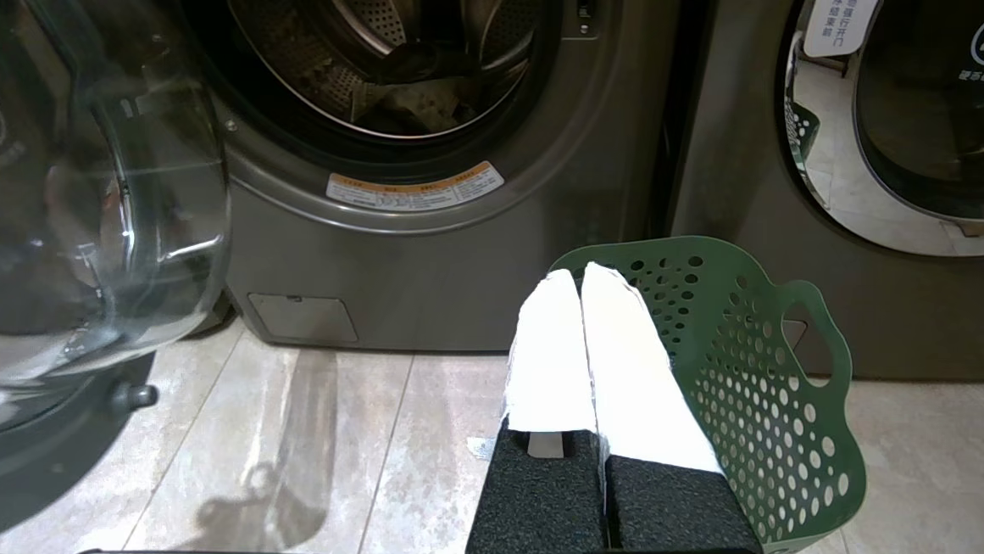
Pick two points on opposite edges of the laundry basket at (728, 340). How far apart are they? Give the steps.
Actual span ~ 38.1 cm
Edge pixels: (656, 239), (853, 513)
Apparent span = sqrt((853 - 656)**2 + (513 - 239)**2) = 337 px
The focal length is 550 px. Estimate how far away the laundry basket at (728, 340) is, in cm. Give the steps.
Distance from the camera = focal length * actual span / apparent span = 550 * 38.1 / 337 = 62.2 cm
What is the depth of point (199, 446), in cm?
87.5
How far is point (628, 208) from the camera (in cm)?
76.0
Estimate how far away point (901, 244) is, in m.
0.692
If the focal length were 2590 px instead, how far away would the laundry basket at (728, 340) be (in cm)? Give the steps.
Distance from the camera = focal length * actual span / apparent span = 2590 * 38.1 / 337 = 292.8 cm
